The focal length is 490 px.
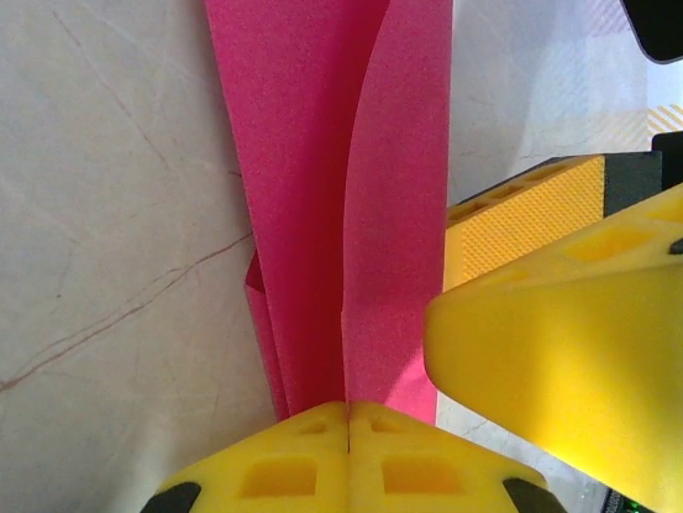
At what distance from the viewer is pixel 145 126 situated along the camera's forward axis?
6.8 cm

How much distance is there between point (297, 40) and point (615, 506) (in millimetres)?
402

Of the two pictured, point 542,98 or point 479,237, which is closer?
point 479,237

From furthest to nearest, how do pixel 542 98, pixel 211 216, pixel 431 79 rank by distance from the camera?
pixel 542 98 > pixel 431 79 > pixel 211 216

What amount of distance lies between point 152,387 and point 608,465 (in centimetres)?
6.3

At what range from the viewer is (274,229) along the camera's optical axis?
85mm

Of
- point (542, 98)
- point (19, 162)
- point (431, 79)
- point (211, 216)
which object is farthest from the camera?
point (542, 98)

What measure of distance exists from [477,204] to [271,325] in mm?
67

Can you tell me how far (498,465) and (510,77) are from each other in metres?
0.15

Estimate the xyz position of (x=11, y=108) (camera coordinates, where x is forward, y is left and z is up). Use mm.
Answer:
(55, 38, 17)

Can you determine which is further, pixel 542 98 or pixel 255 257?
pixel 542 98

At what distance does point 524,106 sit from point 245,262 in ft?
0.50

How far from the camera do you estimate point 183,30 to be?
0.235 feet

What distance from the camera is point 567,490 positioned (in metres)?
0.27

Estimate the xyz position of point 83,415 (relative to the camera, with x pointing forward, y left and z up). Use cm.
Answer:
(6.3, 3.3, -2.1)

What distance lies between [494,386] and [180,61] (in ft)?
0.22

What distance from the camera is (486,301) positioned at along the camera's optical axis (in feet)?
0.23

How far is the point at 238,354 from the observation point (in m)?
0.08

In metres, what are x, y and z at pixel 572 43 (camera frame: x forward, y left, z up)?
(0.249, -0.121, 0.112)

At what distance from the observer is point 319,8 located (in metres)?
0.09

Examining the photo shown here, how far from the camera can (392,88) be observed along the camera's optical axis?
0.10m

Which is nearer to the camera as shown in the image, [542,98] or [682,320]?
[682,320]

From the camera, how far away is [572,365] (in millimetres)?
64
